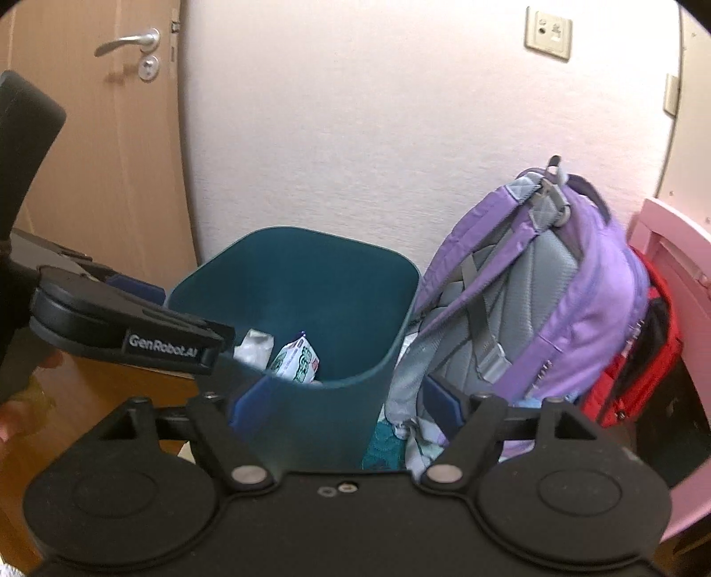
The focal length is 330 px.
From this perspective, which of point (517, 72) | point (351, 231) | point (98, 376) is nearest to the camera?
point (517, 72)

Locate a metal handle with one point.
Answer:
(129,42)

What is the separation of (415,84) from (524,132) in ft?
0.671

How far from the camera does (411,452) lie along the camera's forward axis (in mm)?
423

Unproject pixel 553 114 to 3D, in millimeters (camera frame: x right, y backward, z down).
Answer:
(347, -422, -318)

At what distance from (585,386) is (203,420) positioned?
1.601ft

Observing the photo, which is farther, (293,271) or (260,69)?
(260,69)

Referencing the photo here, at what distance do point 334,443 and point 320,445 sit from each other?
13mm

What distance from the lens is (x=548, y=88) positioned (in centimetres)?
39.9

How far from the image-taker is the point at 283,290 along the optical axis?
46.9cm

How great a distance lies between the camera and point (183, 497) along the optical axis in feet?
0.150

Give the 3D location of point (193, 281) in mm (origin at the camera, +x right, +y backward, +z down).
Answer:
(-167, -324, -20)

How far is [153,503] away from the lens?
0.138 ft

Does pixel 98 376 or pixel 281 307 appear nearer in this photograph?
pixel 281 307

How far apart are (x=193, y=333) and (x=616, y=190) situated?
0.680 metres

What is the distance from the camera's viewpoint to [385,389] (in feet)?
0.982

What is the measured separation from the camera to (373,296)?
0.435m

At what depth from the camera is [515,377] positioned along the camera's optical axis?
1.145 ft
